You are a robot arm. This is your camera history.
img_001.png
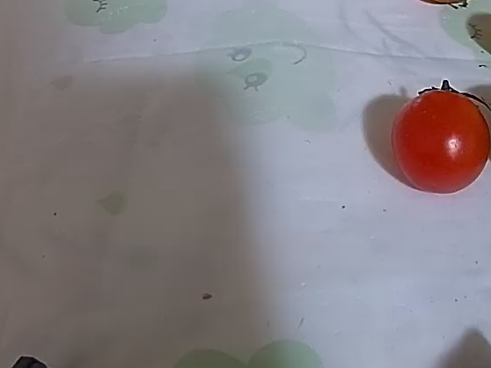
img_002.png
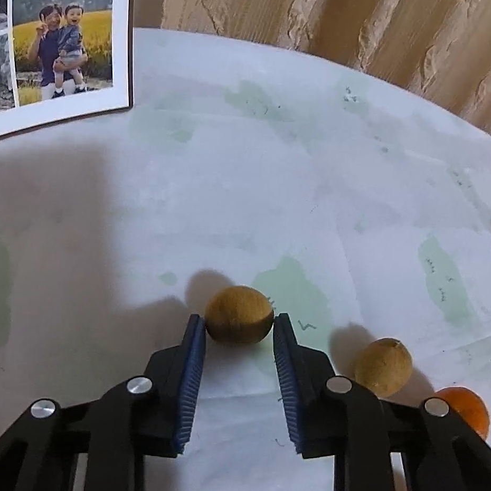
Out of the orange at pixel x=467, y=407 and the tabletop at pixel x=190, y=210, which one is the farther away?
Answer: the tabletop
